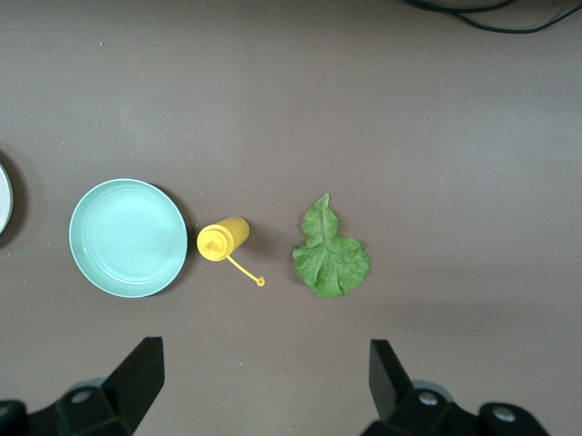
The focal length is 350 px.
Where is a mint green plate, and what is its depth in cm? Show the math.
Position in the image: (128, 236)
Edges: (128, 179), (128, 297)
Size in pixels = 297 − 179 = 118 px
True size ≈ 19.7 cm
Distance = focal length × true size / size in pixels = 350 × 19.7 / 118 = 58.4 cm
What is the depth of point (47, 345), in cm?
62.7
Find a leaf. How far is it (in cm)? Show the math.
Position in the image: (332, 263)
Edges: (303, 220), (349, 290)
Size in pixels = √((349 − 303)² + (290 − 220)²) = 84 px
True size ≈ 14.0 cm
Distance = focal length × true size / size in pixels = 350 × 14.0 / 84 = 58.3 cm
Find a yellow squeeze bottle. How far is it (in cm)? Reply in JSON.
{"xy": [221, 238], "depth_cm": 44.0}
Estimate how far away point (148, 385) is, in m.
0.135
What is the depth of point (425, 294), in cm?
59.1
